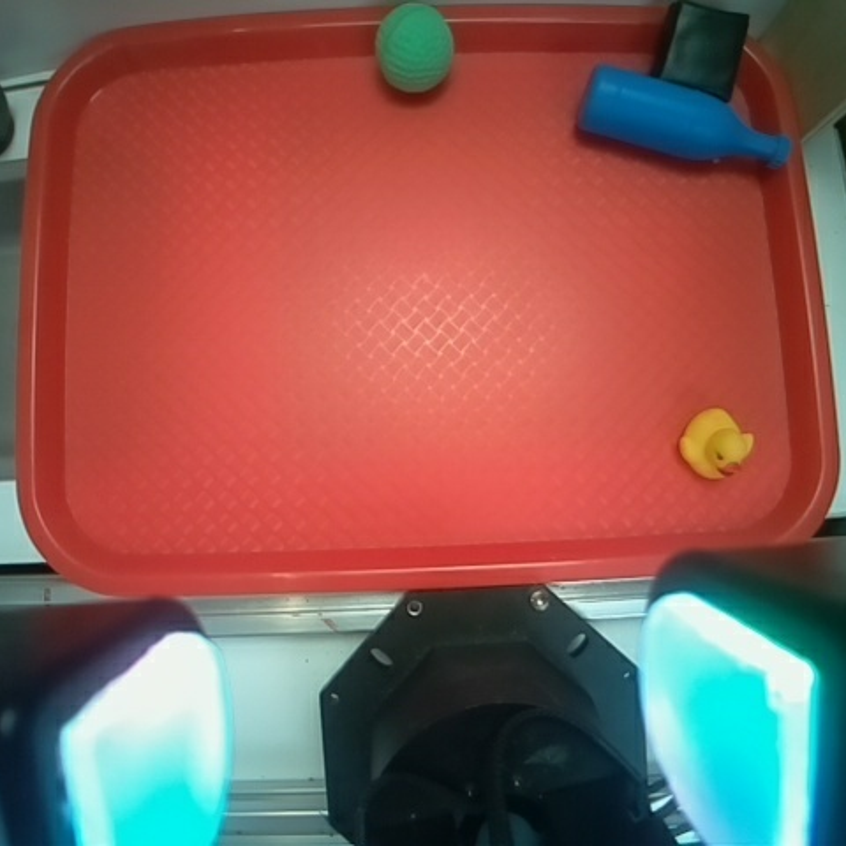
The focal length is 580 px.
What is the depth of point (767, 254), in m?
0.30
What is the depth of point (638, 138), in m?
0.29
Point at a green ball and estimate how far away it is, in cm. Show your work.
Pixel: (416, 39)
Opposite edges: (376, 48), (453, 48)
Size in the image = 453 - 376 = 77 px
Physical size ≈ 3.9 cm
Depth = focal length * physical size / size in the image = 580 * 3.9 / 77 = 29.4 cm
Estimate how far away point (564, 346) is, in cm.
30.0
